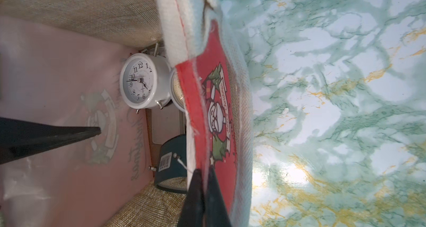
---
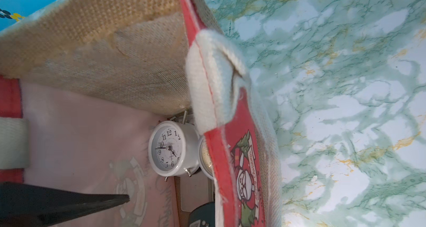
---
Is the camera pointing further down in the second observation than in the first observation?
no
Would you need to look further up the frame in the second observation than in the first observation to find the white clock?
no
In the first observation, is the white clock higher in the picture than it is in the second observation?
yes
